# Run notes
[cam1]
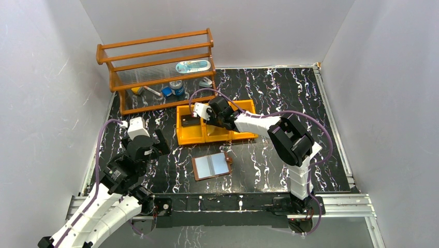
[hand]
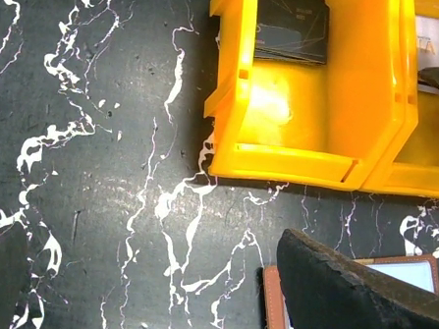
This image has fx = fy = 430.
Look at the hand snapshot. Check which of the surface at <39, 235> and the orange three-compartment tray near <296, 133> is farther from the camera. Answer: orange three-compartment tray near <296, 133>
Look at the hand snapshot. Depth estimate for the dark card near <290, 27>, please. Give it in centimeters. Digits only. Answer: 37.3
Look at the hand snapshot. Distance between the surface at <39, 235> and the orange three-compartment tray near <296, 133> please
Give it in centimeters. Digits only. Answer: 22.1
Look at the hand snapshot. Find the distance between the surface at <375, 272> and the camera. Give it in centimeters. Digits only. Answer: 10.8
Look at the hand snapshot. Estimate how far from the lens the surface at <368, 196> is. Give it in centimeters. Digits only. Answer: 38.3
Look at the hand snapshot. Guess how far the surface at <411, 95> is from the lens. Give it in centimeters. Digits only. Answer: 31.4
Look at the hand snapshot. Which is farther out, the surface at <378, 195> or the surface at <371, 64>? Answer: surface at <378, 195>
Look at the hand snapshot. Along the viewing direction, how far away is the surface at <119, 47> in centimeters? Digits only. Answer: 33.5
